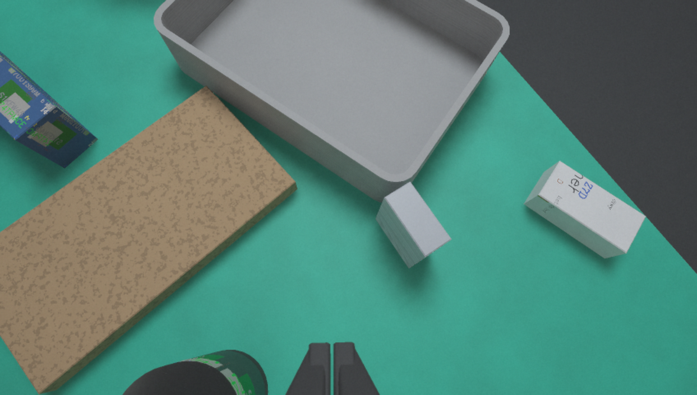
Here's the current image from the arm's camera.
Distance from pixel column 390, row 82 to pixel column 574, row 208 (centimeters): 19.7
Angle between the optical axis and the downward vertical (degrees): 17
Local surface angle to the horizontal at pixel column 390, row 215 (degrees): 89
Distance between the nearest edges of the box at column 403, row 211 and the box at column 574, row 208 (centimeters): 9.8
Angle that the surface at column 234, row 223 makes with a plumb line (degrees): 89
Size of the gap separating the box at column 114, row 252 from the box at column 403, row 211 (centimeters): 7.4
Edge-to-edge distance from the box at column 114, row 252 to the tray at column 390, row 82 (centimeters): 0.4
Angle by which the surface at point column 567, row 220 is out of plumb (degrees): 0
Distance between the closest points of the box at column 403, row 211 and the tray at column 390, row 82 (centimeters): 0.4
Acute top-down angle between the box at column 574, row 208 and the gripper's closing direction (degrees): 38
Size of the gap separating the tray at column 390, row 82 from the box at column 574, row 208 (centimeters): 9.4
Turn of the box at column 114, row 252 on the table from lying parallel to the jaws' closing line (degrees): 42
